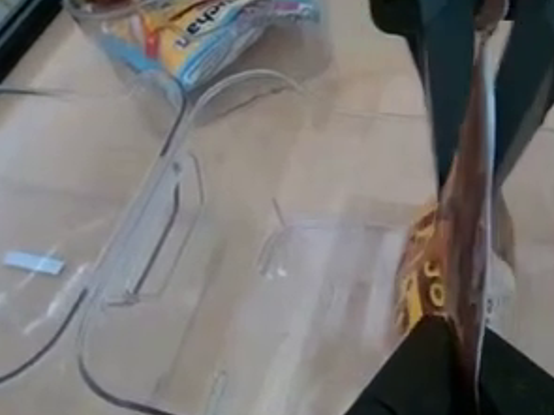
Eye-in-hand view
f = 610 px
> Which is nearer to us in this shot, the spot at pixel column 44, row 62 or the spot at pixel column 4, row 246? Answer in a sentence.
For the spot at pixel column 44, row 62 versus the spot at pixel column 4, row 246, closer to the camera is the spot at pixel column 4, row 246.
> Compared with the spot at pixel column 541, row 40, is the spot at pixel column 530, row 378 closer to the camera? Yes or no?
yes
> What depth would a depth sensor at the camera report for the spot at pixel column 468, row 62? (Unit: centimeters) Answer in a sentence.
The distance between the lens and the spot at pixel column 468, row 62 is 11.8 centimeters.
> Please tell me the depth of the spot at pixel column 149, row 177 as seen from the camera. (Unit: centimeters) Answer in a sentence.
The spot at pixel column 149, row 177 is at a depth of 42.2 centimeters.
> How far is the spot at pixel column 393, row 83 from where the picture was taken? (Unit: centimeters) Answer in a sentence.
The distance from the camera to the spot at pixel column 393, row 83 is 43.1 centimeters.
